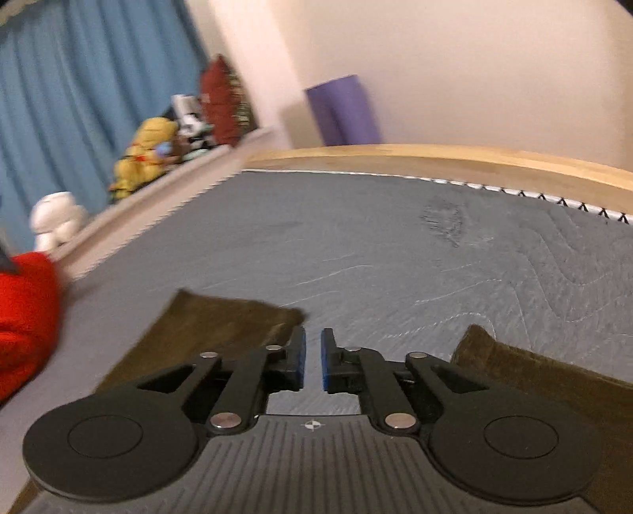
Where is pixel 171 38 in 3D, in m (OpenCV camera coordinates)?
(-0.906, -1.424, 1.294)

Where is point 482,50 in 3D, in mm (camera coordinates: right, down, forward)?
(428, -546, 516)

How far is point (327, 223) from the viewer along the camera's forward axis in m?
0.45

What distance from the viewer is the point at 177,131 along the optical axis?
1.15m

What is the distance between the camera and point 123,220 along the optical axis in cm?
95.0

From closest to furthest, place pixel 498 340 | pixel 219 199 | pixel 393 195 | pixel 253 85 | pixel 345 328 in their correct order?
pixel 498 340, pixel 345 328, pixel 393 195, pixel 219 199, pixel 253 85

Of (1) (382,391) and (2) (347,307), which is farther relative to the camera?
(2) (347,307)

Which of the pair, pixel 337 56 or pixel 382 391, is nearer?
pixel 382 391

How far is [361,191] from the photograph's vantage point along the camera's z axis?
506 mm

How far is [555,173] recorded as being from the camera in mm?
264

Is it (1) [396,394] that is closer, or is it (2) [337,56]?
(1) [396,394]

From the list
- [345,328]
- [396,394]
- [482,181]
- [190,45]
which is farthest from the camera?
[190,45]

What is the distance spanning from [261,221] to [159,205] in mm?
686

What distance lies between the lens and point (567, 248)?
21.2cm

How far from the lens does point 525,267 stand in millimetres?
223

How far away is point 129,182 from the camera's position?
42.47 inches

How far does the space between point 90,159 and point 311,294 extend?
1.71m

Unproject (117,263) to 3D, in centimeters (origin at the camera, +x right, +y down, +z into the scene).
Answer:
(-61.8, 0.0, 78.0)

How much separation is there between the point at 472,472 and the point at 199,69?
6.634 feet

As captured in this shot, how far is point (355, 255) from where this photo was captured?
347 mm

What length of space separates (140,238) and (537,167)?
3.618 ft

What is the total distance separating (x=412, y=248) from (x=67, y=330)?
0.76m

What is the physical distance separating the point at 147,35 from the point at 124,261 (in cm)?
157.2
